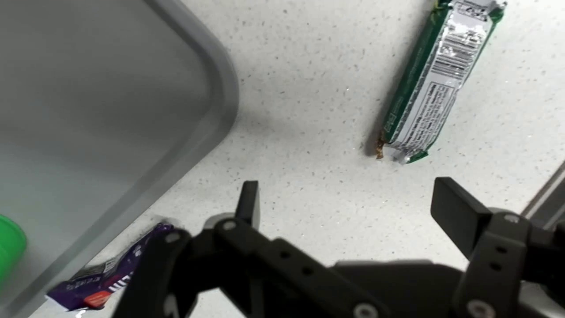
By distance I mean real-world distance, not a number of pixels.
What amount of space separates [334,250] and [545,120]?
0.730 ft

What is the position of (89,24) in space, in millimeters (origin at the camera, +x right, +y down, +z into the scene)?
(-134, -90, 220)

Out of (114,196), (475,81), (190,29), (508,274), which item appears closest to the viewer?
(508,274)

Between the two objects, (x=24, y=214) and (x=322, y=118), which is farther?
(x=24, y=214)

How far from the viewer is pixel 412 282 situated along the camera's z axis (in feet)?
0.284

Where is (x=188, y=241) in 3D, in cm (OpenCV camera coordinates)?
(-3.2, 2.8, 10.6)

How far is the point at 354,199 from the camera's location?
0.306m

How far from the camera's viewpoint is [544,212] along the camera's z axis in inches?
12.58

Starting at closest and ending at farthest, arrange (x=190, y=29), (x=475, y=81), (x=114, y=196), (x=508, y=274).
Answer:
1. (x=508, y=274)
2. (x=190, y=29)
3. (x=475, y=81)
4. (x=114, y=196)

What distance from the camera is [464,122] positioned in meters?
0.273

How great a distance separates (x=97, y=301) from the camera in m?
0.307

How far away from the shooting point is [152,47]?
0.229 meters

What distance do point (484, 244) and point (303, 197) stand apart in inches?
8.43

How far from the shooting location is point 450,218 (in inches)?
5.70

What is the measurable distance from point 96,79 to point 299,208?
0.652 feet

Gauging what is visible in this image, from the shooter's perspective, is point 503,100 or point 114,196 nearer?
point 503,100

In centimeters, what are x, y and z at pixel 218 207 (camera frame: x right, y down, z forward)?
(-6.3, 4.9, 30.2)

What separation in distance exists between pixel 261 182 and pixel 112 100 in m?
0.137

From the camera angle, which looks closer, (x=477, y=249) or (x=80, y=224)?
(x=477, y=249)

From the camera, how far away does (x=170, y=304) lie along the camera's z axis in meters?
0.083

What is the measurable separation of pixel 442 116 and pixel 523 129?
97 mm

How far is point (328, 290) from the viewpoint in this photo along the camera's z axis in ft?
0.246

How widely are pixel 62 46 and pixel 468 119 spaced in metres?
0.317
